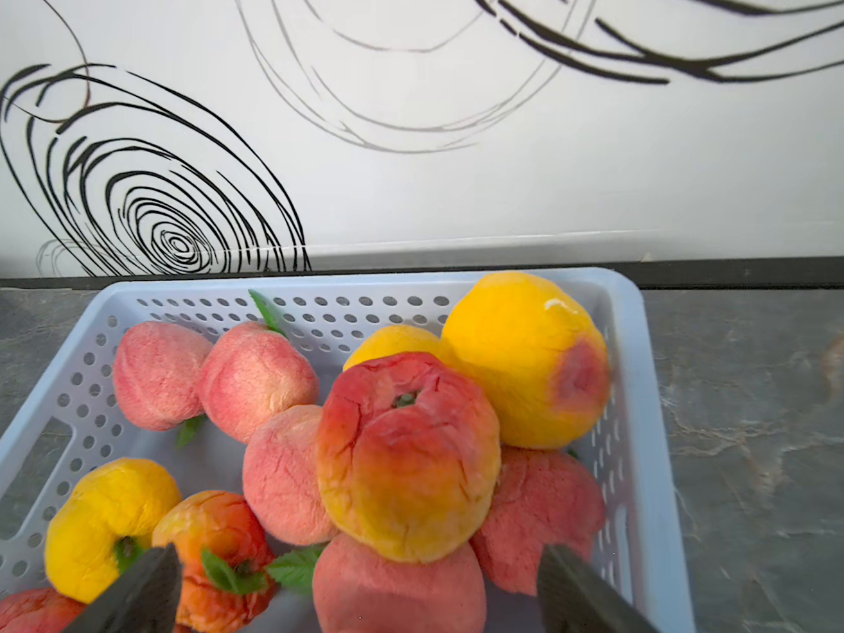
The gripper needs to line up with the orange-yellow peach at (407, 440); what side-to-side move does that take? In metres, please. 0.015 metres right
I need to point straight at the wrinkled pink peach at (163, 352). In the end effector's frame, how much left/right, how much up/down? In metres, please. 0.130 metres left, 0.056 metres down
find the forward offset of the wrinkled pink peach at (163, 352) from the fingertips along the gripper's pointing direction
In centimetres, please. approximately 18.1 centimetres
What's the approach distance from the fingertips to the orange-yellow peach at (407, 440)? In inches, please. approximately 1.8 inches
